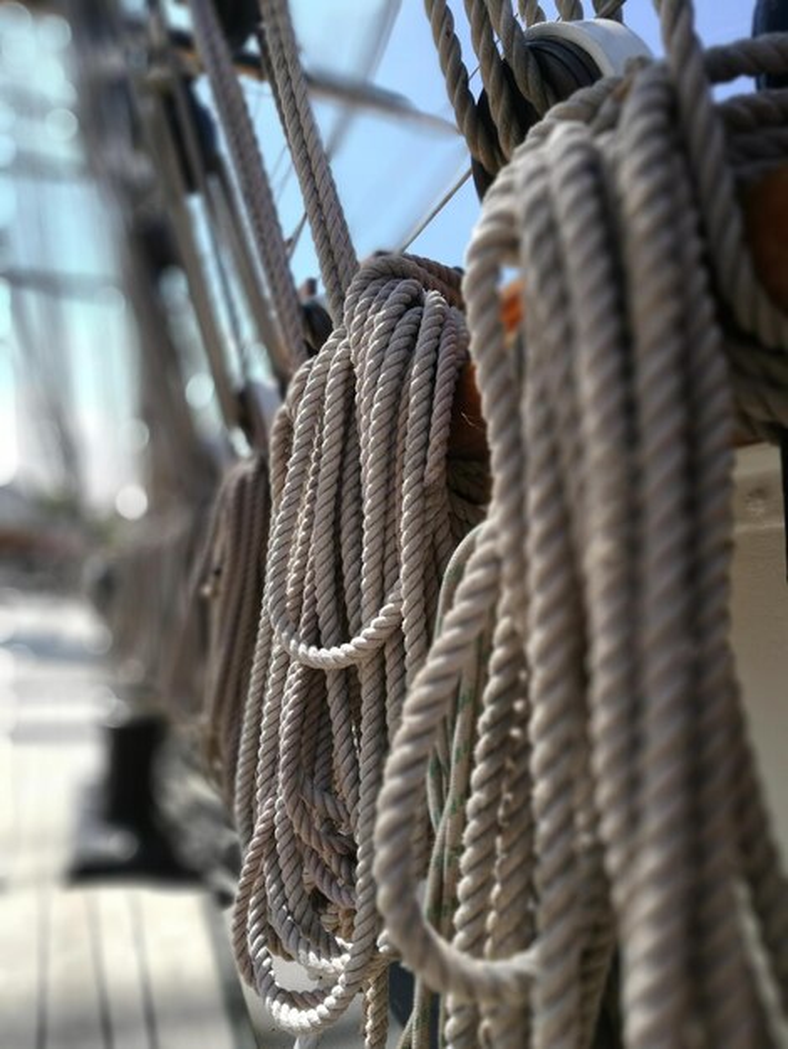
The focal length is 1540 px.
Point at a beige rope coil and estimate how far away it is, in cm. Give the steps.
Position in the image: (336, 592)
Edge pixels: (289, 1028), (403, 257)
Size in pixels = √((403 - 289)² + (1028 - 257)²) = 779 px
True size ≈ 73.0 cm
Distance from the camera = focal length × true size / size in pixels = 1540 × 73.0 / 779 = 144.3 cm
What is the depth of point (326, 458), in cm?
145.2
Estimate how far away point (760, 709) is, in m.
1.529
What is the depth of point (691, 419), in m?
1.013
